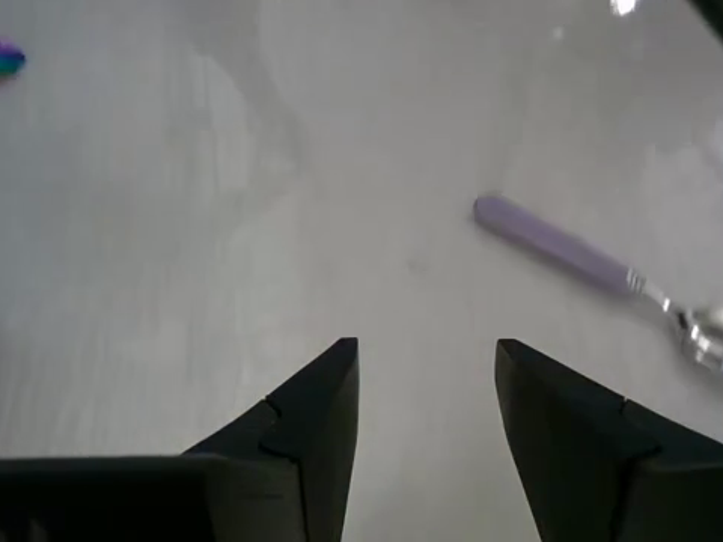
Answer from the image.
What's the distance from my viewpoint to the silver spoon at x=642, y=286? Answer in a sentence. The silver spoon at x=642, y=286 appears at a camera distance of 0.242 m.
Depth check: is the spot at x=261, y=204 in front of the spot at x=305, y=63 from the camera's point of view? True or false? True.
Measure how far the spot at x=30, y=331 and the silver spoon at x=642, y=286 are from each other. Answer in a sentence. A string stretched from the spot at x=30, y=331 to the silver spoon at x=642, y=286 would measure 0.321 m.
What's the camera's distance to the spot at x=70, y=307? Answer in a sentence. Looking through the camera, the spot at x=70, y=307 is about 0.270 m away.
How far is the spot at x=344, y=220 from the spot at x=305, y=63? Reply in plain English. Straight-line distance, the spot at x=344, y=220 to the spot at x=305, y=63: 0.136 m.
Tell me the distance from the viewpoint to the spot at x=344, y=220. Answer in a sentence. The distance between the camera and the spot at x=344, y=220 comes out to 0.279 m.
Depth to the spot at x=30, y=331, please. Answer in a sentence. The spot at x=30, y=331 sits 0.265 m from the camera.
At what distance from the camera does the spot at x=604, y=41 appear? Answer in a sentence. The range from the camera to the spot at x=604, y=41 is 0.328 m.
